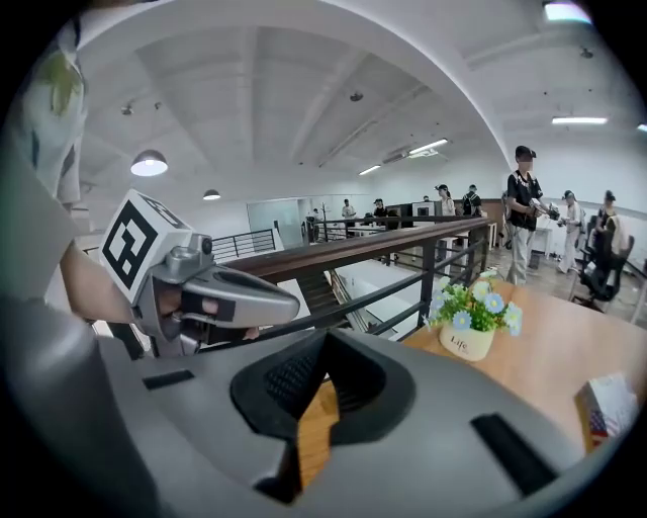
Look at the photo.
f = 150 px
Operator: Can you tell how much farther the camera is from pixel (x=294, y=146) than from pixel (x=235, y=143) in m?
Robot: Roughly 0.74 metres farther from the camera.
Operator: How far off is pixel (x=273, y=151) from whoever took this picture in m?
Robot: The camera is 4.28 metres from pixel (x=273, y=151).
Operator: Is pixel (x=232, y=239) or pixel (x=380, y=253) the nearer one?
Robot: Should be pixel (x=380, y=253).
